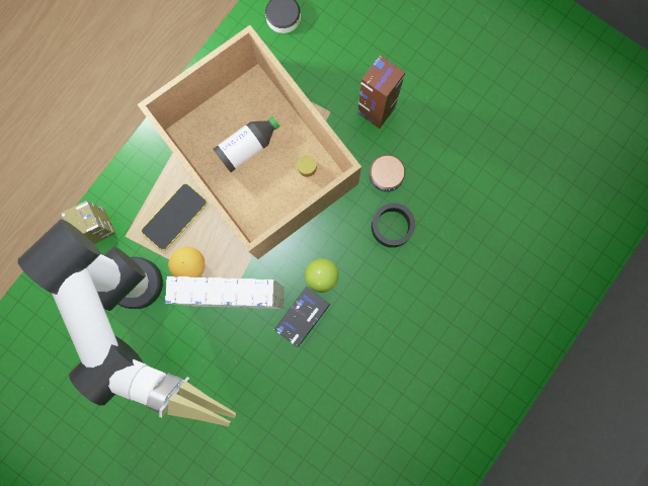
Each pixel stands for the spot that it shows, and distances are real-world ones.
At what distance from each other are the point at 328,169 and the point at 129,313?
57.7 centimetres

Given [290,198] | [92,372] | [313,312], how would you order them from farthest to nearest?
[290,198] > [313,312] > [92,372]

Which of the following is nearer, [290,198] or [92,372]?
[92,372]

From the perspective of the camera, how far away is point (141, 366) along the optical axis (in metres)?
1.183

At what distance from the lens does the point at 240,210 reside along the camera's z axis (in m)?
1.493

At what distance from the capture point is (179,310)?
1.468 m

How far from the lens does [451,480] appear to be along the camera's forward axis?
1409mm

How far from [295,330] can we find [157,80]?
1.219 metres

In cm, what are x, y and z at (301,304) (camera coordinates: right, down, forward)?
(-5.0, 13.6, 139.1)

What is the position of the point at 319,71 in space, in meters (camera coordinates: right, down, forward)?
(-0.011, -0.422, 1.536)

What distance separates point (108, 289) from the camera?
126.1cm

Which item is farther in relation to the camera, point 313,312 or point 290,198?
point 290,198

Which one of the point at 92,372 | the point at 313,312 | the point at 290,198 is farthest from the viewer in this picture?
the point at 290,198

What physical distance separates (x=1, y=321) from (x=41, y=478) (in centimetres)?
36.7

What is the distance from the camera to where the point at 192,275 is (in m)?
1.417

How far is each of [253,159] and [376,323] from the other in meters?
0.489

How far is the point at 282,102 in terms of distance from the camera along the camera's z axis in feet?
5.001

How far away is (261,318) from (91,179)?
101.8 cm

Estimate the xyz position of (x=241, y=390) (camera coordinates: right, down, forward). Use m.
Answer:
(-0.190, 0.339, 1.443)

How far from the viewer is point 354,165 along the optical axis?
52.40 inches

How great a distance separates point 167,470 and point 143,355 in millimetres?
263

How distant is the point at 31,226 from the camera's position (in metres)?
2.131
